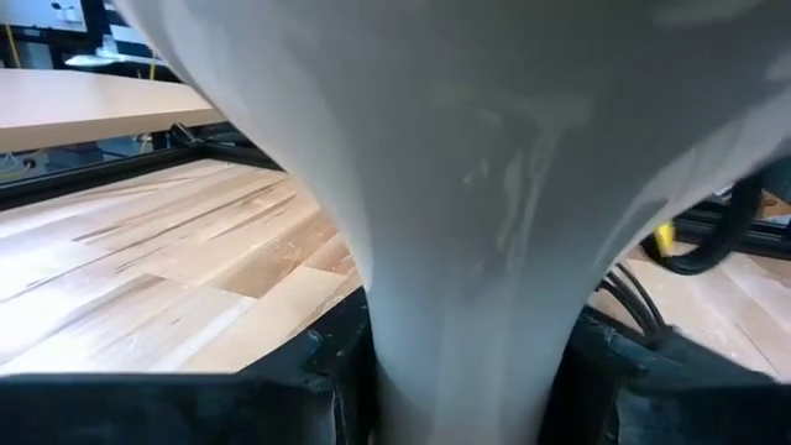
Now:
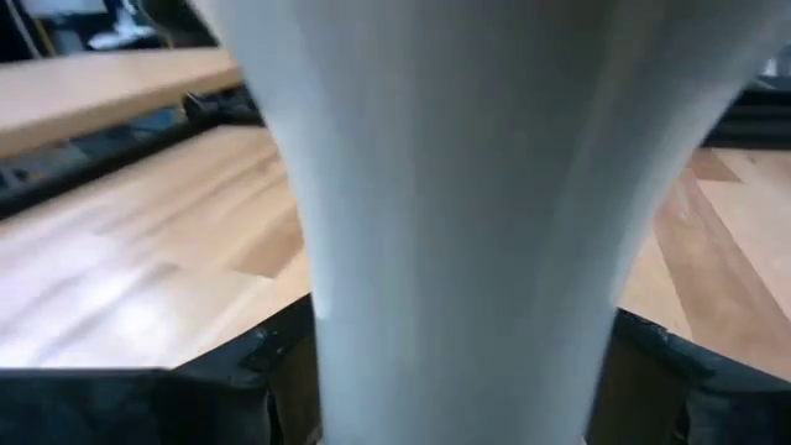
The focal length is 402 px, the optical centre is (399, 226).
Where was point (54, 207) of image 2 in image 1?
[27, 211]
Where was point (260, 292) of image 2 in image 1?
[246, 310]
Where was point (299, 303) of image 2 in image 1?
on the gripper
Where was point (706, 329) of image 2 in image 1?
hidden
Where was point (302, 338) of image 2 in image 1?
on the gripper
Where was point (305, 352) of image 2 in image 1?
on the gripper
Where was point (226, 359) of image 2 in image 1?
on the gripper
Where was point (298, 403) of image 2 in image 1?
on the gripper
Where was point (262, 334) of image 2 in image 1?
on the gripper
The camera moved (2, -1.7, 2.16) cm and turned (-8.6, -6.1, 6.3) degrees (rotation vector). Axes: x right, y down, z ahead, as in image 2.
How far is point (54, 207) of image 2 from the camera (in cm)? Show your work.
In image 1: (27, 211)
Lens distortion: small
Corrected for the turn = (27, 211) rotated by (8.6, 6.1, -6.3) degrees = (94, 190)
Parallax in x = 94 - 54 = 40 px
Pixels from centre = 94 - 399 = -305 px
Depth = (focal length × move right - pixels from centre × move ahead) / parallax = (402 × 2 - (-305) × 2.16) / 40 = (804 - (-658.8)) / 40 = 1462.8 / 40 = 36.6 cm
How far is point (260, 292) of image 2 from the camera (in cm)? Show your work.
In image 1: (246, 310)
Lens distortion: small
Corrected for the turn = (246, 310) rotated by (8.6, 6.1, -6.3) degrees = (302, 260)
Parallax in x = 302 - 260 = 42 px
Pixels from centre = 302 - 399 = -97 px
Depth = (focal length × move right - pixels from centre × move ahead) / parallax = (402 × 2 - (-97) × 2.16) / 42 = (804 - (-209.52)) / 42 = 1013.52 / 42 = 24.1 cm
